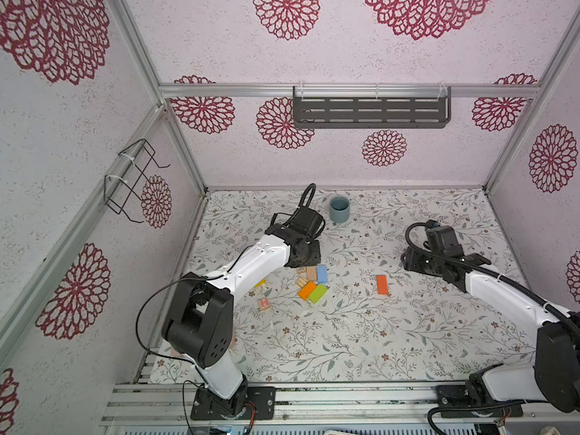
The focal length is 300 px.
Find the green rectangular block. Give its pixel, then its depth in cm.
(315, 295), 93.6 cm
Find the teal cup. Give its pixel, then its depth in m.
(339, 212), 1.104 m
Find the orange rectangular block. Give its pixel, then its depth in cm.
(309, 287), 95.6 cm
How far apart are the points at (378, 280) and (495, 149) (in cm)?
68.4
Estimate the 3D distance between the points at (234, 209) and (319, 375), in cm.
67.7
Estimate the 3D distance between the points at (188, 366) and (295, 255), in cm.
47.4
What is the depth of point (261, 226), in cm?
111.9
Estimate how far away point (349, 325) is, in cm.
88.5
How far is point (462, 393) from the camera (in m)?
0.762
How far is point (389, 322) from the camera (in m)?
0.892
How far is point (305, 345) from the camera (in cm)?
85.1
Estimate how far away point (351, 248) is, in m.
1.062
